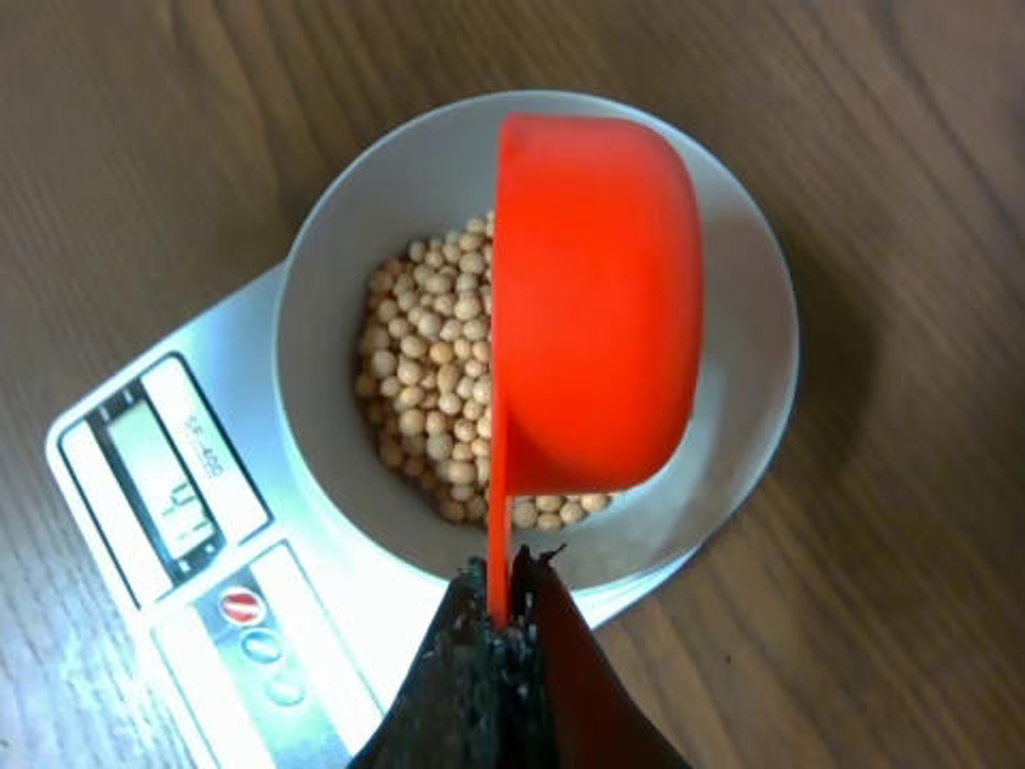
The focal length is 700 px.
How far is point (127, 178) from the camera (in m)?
0.27
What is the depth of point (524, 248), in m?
0.09
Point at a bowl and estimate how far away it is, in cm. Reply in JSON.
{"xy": [417, 182], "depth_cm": 18.3}
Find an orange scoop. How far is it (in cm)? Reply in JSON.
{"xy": [598, 300], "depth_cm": 9.2}
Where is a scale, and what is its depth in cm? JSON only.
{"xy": [250, 584], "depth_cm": 21.7}
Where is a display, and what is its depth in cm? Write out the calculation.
Pixel: (156, 471)
Endpoints: (126, 411), (194, 547)
Apparent size = √((194 − 126)² + (547 − 411)²) = 152 px
True size ≈ 5.1 cm
Depth = focal length × true size / apparent size = 700 × 5.1 / 152 = 23.5 cm
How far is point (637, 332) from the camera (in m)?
0.09
